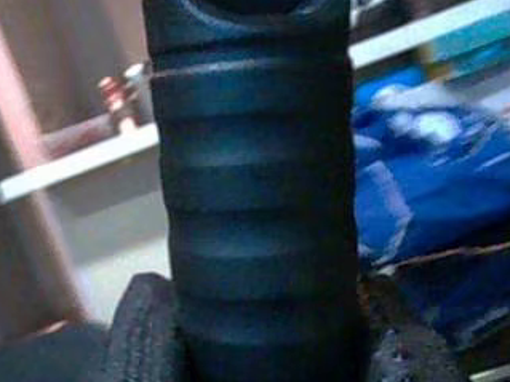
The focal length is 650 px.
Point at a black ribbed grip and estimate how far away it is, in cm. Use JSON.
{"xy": [245, 27], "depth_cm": 6.7}
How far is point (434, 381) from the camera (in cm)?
7.0
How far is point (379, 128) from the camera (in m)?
1.02
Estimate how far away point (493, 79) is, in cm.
103.0
